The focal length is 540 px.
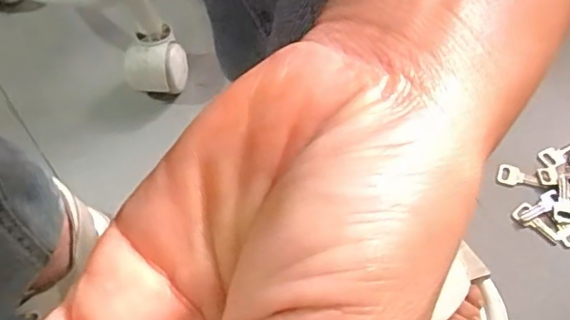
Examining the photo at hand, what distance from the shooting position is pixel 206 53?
573 mm

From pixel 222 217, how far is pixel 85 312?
31 millimetres

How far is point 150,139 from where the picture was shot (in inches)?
20.56

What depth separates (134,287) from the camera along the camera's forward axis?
0.10 meters

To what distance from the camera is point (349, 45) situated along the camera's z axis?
0.11 meters

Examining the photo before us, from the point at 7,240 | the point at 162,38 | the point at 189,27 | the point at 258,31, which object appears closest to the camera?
the point at 258,31

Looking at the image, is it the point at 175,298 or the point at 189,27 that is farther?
the point at 189,27

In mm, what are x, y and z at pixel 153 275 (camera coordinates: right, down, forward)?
(-25, 23, 106)

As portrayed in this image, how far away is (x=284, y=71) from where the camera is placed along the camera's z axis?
0.361ft

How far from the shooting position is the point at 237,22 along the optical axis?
237 millimetres

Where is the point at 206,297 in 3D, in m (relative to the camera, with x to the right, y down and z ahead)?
(-0.016, 0.027, 0.106)

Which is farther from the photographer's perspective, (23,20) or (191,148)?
(23,20)

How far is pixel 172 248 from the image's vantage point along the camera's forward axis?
4.20 inches

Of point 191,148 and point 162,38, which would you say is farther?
point 162,38

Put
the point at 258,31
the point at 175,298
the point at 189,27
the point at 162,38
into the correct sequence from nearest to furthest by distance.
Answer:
the point at 175,298 → the point at 258,31 → the point at 162,38 → the point at 189,27

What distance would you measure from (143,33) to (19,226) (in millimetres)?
257

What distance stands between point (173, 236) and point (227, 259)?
11 mm

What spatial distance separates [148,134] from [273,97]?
43.3cm

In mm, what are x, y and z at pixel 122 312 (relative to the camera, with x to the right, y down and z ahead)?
(-30, 29, 101)

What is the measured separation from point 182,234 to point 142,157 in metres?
0.42

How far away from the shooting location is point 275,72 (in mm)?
111

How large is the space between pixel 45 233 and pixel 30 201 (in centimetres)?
2.1

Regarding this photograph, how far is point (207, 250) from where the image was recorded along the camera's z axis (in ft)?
0.35
